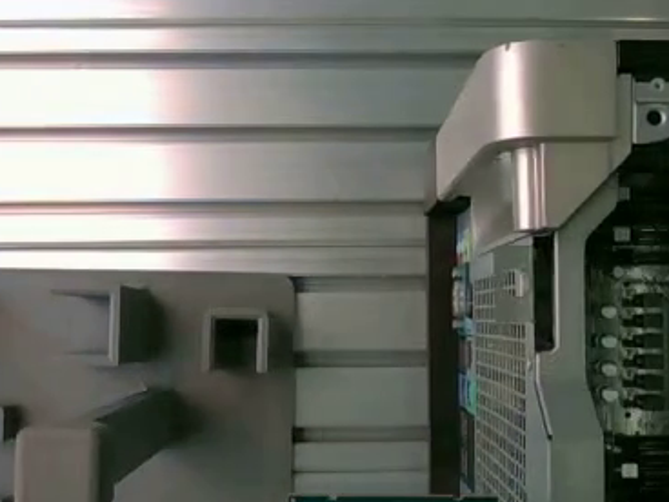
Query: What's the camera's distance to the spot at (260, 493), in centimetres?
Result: It's roughly 36.6 centimetres from the lens.
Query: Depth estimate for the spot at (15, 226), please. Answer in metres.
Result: 0.385 metres from the camera.
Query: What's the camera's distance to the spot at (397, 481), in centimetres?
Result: Somewhere near 37.1 centimetres.
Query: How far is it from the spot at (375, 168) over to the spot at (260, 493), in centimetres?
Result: About 18.1 centimetres, straight-line.
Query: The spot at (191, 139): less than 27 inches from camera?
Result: Yes
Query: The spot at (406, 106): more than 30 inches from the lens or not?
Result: No
